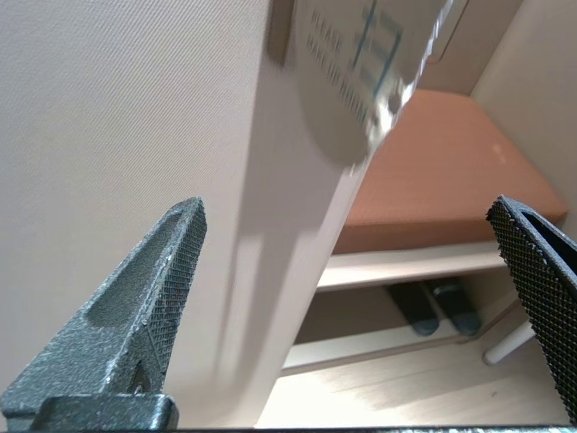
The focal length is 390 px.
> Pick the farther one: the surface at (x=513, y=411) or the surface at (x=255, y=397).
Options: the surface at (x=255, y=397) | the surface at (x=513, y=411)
the surface at (x=513, y=411)
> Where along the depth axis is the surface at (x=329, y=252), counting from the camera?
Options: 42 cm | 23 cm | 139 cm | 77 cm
42 cm
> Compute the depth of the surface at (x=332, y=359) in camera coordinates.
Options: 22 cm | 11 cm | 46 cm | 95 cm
95 cm
